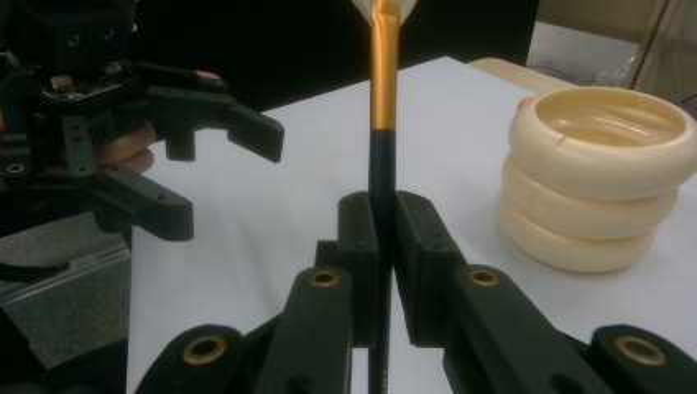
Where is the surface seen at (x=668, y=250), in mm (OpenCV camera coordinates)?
(229, 38, 253)

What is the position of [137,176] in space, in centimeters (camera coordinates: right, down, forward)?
(-9.0, -0.9, 15.2)

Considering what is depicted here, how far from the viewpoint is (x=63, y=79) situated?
181 mm

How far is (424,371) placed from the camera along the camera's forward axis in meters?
0.21

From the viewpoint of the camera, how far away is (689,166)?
0.625 feet

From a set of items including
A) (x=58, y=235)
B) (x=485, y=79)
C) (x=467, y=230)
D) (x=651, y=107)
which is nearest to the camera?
(x=651, y=107)

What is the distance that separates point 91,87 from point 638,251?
34.0 cm

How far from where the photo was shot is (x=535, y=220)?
0.24m

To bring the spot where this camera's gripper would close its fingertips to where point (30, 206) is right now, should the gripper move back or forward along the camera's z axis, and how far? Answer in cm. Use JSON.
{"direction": "forward", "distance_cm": 3.5}

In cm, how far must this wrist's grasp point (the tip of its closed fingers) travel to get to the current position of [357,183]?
24.5

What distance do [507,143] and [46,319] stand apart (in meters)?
1.37

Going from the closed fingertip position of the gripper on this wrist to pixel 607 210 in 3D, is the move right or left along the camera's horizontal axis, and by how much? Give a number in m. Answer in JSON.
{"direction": "right", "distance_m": 0.143}

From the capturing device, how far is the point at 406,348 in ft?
0.73

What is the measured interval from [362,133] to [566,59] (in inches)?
92.12

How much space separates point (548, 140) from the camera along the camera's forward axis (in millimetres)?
209

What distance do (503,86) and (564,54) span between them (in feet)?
7.12

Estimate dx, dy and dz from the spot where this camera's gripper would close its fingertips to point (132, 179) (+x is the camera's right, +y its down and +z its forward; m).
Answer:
(-0.099, -0.014, 0.037)

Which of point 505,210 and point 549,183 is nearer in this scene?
point 549,183

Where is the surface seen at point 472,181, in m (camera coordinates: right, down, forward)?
(0.118, -0.015, 0.339)

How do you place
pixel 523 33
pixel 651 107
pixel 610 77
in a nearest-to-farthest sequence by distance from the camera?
pixel 651 107 → pixel 523 33 → pixel 610 77

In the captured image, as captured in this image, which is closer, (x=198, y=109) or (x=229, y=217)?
(x=198, y=109)

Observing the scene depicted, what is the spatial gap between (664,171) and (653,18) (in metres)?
1.53

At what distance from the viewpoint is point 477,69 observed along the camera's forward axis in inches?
23.05

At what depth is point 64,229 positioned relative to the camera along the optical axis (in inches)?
55.70

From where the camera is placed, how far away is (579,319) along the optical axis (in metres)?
0.22

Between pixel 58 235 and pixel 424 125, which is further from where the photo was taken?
pixel 58 235

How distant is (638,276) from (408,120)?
279 mm
